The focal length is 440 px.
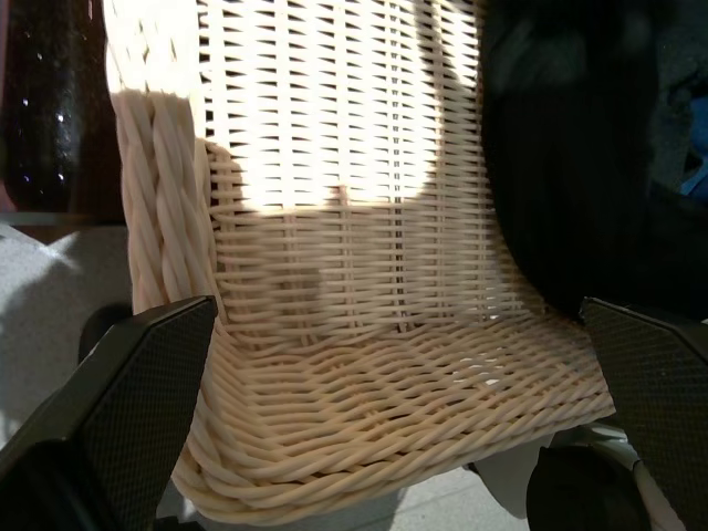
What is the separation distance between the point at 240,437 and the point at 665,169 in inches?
8.67

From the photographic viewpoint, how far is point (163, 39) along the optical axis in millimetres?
97

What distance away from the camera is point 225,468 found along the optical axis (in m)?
0.107

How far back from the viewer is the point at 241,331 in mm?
159

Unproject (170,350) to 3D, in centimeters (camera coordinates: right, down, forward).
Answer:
(-3.7, 1.6, 8.7)

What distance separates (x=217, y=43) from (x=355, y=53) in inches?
2.12

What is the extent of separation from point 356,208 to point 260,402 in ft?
0.273

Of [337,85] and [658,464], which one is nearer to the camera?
[658,464]

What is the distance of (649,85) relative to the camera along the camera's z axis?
0.595ft

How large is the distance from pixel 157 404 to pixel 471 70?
19.4 cm

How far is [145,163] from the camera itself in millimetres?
94

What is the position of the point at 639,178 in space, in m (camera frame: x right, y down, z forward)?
(0.126, -0.040, 0.189)

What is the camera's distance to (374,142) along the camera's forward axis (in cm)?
17.8

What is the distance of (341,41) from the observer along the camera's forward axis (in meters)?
0.169

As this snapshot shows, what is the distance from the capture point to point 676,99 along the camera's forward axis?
0.207 meters

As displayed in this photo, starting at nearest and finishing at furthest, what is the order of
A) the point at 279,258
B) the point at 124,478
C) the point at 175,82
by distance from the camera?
the point at 124,478 < the point at 175,82 < the point at 279,258

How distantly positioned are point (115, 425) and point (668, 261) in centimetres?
22.5

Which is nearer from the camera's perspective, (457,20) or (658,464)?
(658,464)

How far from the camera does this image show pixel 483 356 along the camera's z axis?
19.1 cm

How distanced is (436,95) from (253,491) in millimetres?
170

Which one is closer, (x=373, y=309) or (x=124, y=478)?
(x=124, y=478)

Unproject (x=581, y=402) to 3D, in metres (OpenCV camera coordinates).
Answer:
(0.094, 0.054, 0.177)

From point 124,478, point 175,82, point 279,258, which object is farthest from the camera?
point 279,258
